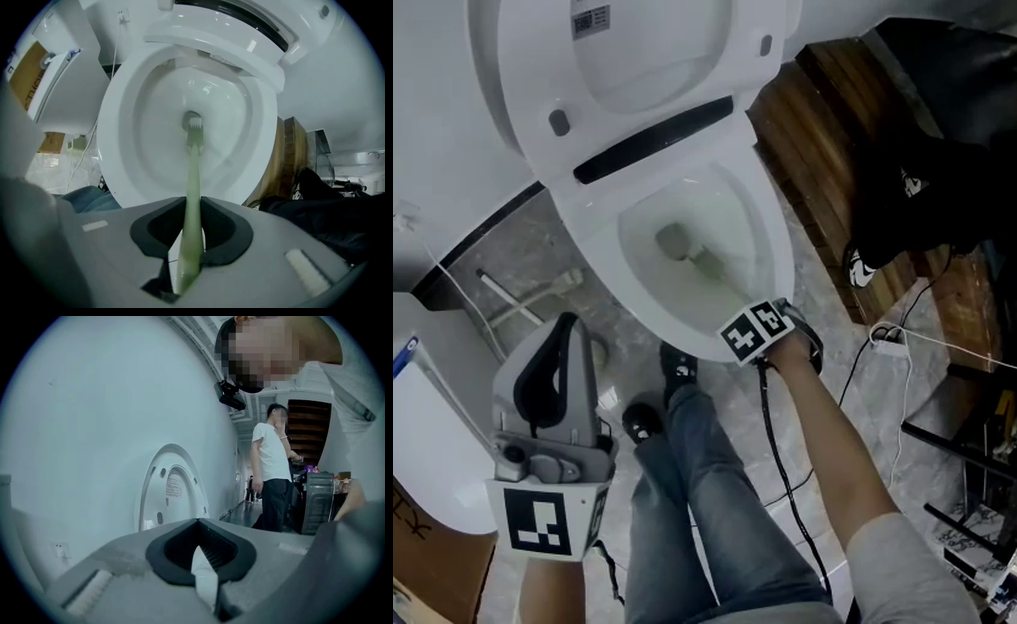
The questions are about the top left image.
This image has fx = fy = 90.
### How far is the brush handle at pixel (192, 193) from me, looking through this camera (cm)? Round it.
11 cm.

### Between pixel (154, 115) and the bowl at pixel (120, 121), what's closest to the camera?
The bowl at pixel (120, 121).

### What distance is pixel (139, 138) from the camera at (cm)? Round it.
19 cm.

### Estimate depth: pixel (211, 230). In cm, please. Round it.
7 cm.

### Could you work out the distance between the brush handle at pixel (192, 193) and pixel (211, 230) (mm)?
50 mm.

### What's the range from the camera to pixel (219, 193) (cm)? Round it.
14 cm.

